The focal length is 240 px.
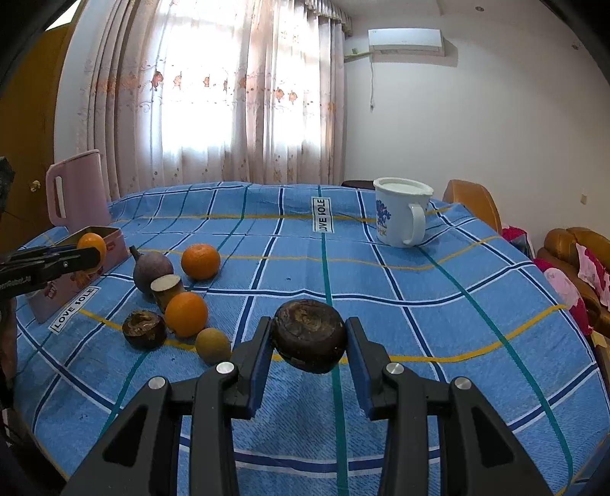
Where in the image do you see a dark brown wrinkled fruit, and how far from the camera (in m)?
[310, 340], 0.101 m

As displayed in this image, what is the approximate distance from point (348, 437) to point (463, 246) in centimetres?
29.4

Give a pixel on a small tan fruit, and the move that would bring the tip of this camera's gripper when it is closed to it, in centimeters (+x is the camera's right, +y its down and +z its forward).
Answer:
(212,345), offset (-6.7, 2.1, 1.7)

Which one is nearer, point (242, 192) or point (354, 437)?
point (354, 437)

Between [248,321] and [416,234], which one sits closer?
[248,321]

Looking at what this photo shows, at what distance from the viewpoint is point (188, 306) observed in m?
0.169

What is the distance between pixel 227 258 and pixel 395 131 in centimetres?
245.1

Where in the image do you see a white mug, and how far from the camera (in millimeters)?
[400, 216], 326 millimeters

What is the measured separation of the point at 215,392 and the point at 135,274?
0.210 m

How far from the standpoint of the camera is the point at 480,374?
5.10 inches

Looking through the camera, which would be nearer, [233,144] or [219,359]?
[219,359]

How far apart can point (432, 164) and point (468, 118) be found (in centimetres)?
67.1

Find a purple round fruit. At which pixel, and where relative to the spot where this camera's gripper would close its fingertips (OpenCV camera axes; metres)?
[153,269], offset (-0.160, -0.029, 0.073)

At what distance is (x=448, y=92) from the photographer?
154.1 cm

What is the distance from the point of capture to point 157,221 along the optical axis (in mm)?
437

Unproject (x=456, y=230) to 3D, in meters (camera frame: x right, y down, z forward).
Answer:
(0.240, -0.052, 0.320)

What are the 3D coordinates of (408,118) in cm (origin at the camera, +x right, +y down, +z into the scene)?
(103.7, -147.9, 191.4)

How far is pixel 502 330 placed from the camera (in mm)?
151

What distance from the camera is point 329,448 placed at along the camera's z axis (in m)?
0.100

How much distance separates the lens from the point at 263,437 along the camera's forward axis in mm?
104

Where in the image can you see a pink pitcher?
(76, 191)

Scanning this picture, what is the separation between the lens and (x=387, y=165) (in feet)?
7.356
